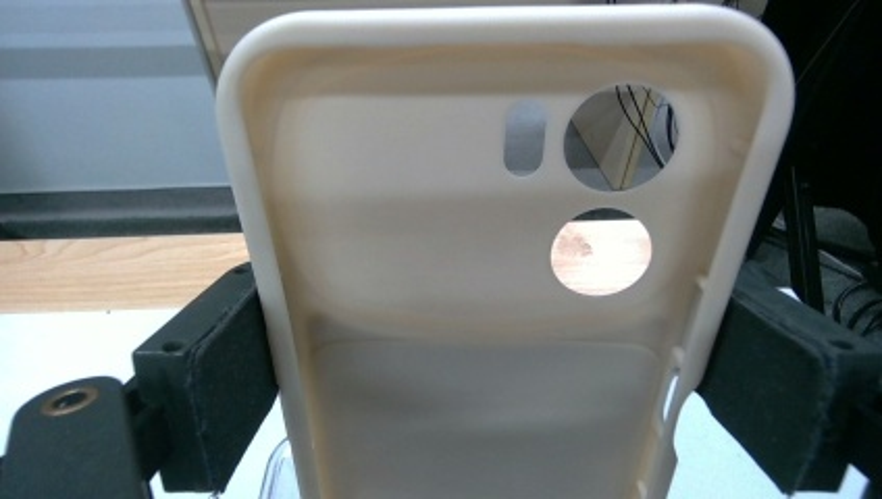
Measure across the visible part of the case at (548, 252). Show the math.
Physical size ≈ 7.6 cm
Endpoints: (250, 252), (741, 252)
Apparent size = 741 − 250 = 491 px
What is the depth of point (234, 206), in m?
1.449
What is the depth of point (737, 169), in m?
0.065
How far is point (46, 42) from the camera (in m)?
1.119
